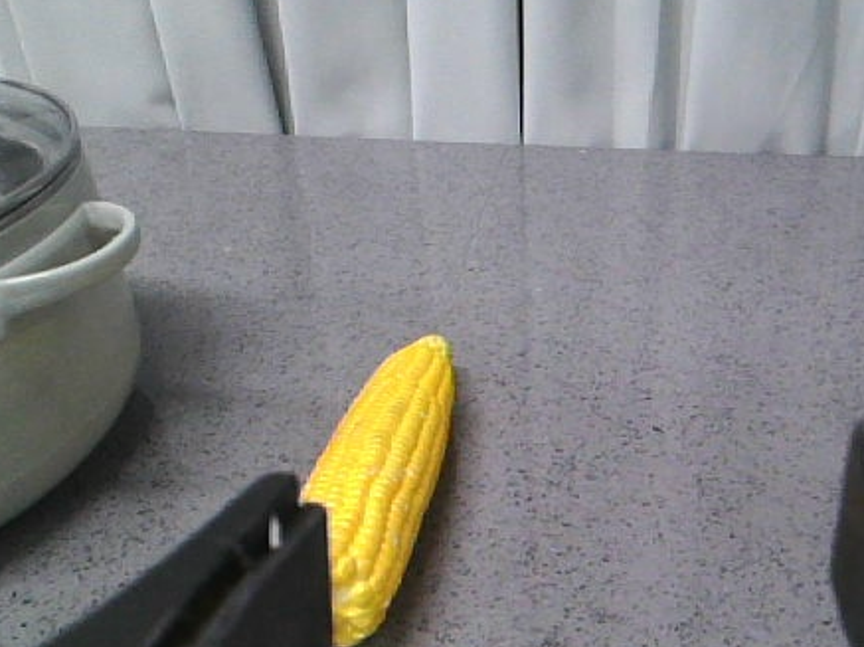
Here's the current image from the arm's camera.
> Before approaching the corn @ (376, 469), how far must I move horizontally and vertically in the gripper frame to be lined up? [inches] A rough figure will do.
Shift 3 inches to the left and 5 inches down.
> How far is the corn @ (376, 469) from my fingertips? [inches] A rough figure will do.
Estimated at 11 inches.
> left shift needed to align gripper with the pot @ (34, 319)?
yes
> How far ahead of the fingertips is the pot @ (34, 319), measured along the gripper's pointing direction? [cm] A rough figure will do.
That'd be 24 centimetres.
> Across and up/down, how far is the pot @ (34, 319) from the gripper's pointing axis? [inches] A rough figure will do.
Aligning the claw with the pot @ (34, 319) in the end effector's frame takes 8 inches to the left and 3 inches down.
